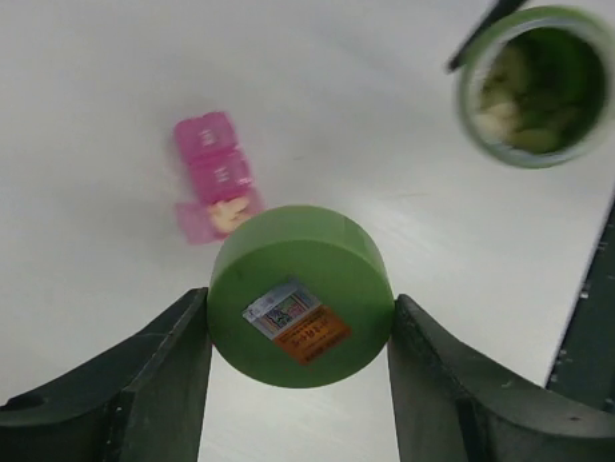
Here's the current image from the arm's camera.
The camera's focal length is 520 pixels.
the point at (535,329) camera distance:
44cm
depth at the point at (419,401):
11cm
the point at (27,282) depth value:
34cm
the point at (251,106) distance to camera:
39cm
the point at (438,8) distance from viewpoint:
45cm
